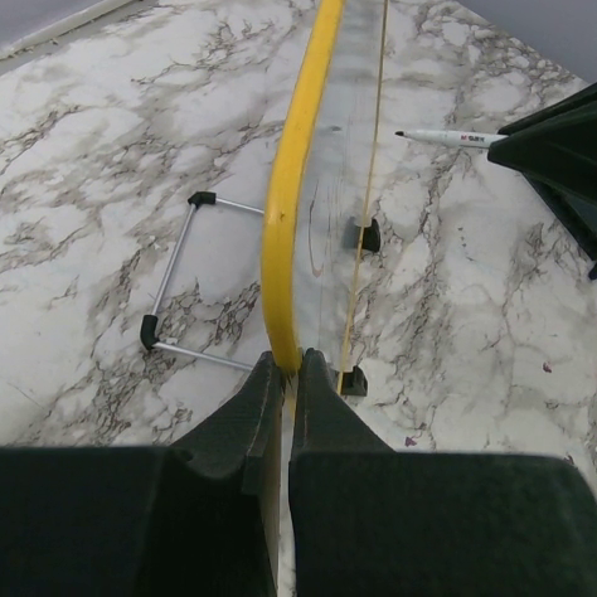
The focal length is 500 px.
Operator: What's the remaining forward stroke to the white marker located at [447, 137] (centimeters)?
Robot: 21.1 centimeters
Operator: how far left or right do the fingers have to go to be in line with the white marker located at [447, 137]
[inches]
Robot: right by 3.7 inches
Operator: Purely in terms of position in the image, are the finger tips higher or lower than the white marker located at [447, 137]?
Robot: lower
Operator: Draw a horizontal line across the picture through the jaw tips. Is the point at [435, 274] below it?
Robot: no
